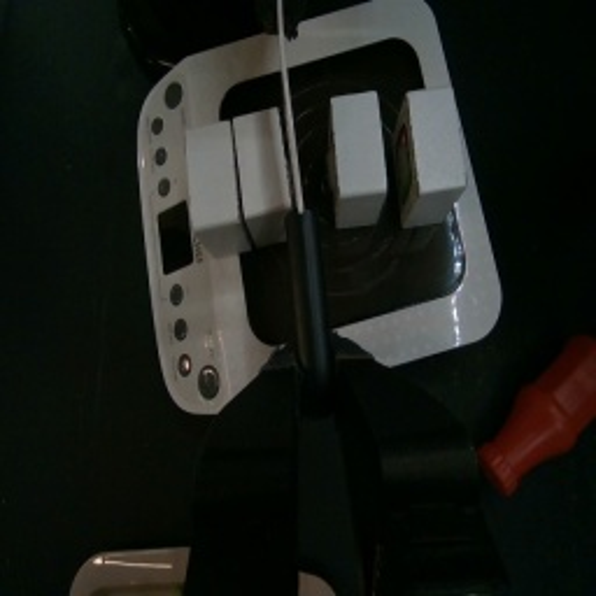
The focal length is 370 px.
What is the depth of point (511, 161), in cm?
22.7
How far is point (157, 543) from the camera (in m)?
0.205
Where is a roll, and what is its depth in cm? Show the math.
Pixel: (352, 168)
Endpoints: (332, 162), (383, 157)
Span in pixels = √((383 − 332)² + (162 − 157)²) = 51 px
Physical span ≈ 2.3 cm
Depth = focal length × physical span / span in pixels = 370 × 2.3 / 51 = 16.7 cm
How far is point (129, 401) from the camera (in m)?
0.221
